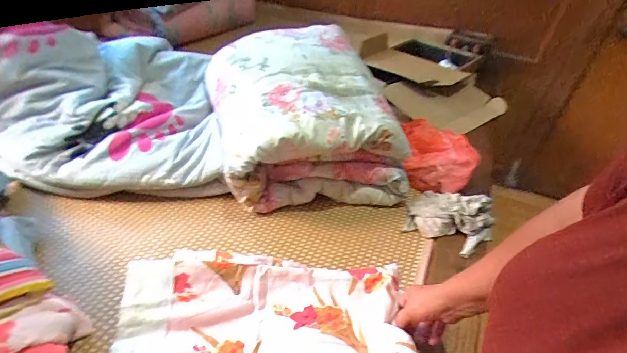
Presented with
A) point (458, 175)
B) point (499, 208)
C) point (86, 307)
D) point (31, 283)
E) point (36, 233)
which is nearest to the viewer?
point (31, 283)

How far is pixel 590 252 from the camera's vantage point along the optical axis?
0.21m

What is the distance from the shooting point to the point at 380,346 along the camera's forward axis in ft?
1.90

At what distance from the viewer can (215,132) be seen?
86.7 cm

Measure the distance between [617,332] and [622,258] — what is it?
4.0 cm

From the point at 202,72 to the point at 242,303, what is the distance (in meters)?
0.79

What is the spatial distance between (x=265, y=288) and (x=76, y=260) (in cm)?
39.5

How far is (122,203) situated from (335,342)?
1.922 ft

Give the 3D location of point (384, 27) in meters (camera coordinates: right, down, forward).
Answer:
(0.355, -0.740, 1.757)

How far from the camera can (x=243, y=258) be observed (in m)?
0.66

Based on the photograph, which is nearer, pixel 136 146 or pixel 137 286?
pixel 137 286

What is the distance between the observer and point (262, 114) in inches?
30.82

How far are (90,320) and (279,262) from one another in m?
0.33

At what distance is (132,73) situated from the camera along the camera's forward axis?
1013mm

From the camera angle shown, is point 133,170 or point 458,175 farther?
point 458,175

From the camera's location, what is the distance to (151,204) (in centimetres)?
83.7

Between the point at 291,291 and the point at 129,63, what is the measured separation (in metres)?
0.83

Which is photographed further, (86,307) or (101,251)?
(101,251)

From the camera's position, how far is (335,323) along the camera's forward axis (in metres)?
0.58

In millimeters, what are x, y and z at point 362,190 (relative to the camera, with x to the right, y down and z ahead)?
(119, 34, 866)

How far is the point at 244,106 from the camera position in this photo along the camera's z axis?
83.1cm

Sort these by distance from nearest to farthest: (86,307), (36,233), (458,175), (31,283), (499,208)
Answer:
(31,283) → (86,307) → (36,233) → (499,208) → (458,175)

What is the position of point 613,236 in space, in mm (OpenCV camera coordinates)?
(177, 35, 208)
